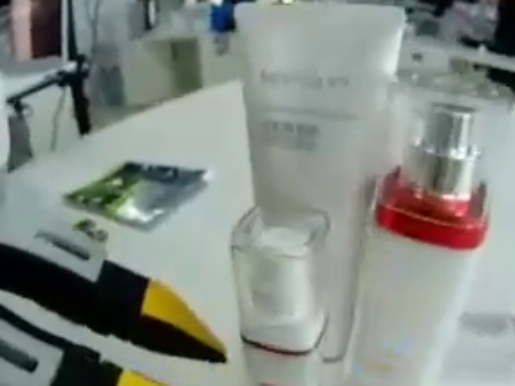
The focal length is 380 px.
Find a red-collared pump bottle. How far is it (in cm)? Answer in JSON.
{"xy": [447, 121], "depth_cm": 10.6}
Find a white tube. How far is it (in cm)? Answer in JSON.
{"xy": [318, 58], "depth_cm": 11.3}
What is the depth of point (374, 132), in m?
0.120
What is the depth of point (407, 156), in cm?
11.9
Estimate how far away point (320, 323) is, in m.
0.136
